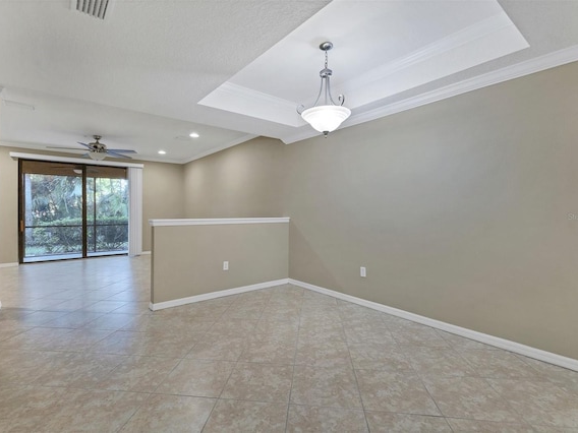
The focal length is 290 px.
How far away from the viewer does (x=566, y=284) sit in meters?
2.27

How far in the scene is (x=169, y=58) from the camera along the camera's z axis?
2.28 metres

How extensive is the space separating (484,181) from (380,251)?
1.29 metres

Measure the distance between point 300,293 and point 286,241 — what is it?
908 millimetres

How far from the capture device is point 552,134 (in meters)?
2.32

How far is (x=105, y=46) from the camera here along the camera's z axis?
2.08 m

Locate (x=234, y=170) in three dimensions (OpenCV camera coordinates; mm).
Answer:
(-1136, -957, 5935)

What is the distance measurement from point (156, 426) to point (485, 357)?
2.49m

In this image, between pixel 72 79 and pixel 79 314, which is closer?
pixel 72 79

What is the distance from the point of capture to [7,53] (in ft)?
6.95

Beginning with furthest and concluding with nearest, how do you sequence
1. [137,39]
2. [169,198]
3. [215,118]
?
[169,198] → [215,118] → [137,39]

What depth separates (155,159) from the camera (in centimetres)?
769

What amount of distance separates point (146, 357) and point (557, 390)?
295 centimetres

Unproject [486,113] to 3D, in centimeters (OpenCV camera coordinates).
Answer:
(176, -92, 264)

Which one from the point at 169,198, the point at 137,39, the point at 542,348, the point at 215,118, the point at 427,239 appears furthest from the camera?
the point at 169,198

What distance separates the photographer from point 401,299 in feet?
10.8

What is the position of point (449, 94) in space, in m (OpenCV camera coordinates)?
(1.54, -1.18, 2.84)

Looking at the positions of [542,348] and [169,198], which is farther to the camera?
[169,198]

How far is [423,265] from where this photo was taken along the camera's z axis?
3.09 meters

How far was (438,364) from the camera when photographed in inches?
90.2

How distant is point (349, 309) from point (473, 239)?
154 centimetres

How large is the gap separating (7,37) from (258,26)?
1.75 metres
